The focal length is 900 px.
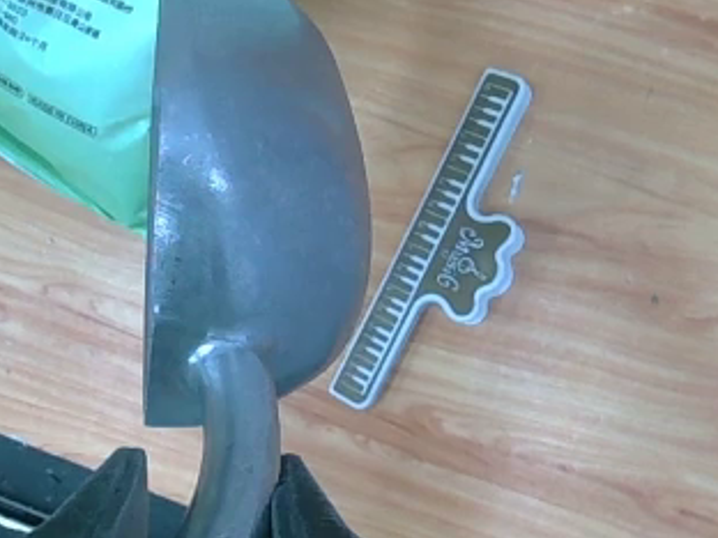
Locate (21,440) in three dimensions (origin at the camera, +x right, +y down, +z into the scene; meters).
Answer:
(-0.161, 0.082, 0.407)

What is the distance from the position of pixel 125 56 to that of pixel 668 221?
22.2cm

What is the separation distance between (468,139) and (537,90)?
34 millimetres

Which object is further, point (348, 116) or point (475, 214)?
point (475, 214)

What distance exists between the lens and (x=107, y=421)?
0.403 meters

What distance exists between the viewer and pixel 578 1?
38.3cm

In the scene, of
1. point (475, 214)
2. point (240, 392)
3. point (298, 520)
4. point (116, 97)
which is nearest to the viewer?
point (298, 520)

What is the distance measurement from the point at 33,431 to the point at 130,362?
0.198ft

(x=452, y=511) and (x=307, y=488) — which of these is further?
(x=452, y=511)

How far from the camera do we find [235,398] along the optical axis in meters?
0.133

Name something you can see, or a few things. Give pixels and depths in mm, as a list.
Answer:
- grey metal scoop (254, 201): 142 mm

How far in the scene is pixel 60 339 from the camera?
40.6 cm

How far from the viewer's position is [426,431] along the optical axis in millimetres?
387

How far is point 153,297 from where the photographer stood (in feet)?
0.456

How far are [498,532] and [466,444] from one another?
4.0cm

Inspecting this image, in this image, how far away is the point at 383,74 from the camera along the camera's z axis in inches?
15.38

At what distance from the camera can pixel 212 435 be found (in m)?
0.128

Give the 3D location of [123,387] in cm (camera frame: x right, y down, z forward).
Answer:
(-10.9, 5.5, 40.2)
